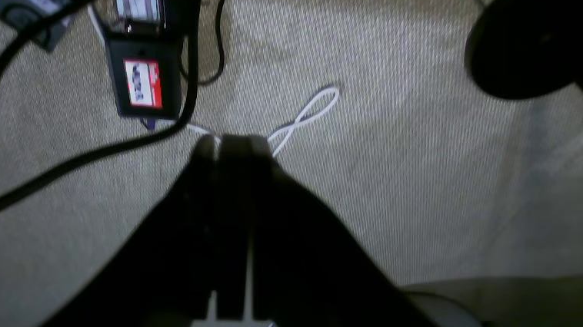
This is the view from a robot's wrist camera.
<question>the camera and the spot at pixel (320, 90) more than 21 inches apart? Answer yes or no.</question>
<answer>yes</answer>
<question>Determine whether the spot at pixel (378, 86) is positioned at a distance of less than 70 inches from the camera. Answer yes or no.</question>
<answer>yes</answer>
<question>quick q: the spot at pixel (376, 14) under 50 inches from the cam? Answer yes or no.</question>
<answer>yes</answer>
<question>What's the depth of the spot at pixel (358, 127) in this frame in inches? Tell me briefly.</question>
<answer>About 33.3 inches from the camera.</answer>
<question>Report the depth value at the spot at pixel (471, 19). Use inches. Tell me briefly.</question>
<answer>That's 28.9 inches.</answer>
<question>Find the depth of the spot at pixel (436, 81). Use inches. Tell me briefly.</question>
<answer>Approximately 31.5 inches.</answer>
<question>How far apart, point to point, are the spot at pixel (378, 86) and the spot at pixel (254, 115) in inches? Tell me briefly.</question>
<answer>Around 8.9 inches, point to point.</answer>
